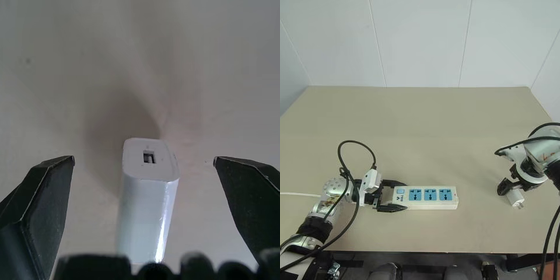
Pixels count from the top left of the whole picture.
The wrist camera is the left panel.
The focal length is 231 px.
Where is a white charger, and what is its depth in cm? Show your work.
Position in the image: (147, 198)
Edges: (120, 199), (174, 204)
Span in the image = √((174 - 120)² + (204 - 199)²) = 54 px
Physical span ≈ 2.2 cm
Distance from the camera = focal length × physical span / span in the image = 231 × 2.2 / 54 = 9.4 cm
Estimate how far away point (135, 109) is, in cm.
11.8
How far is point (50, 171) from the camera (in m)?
0.078
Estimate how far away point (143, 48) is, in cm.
10.7
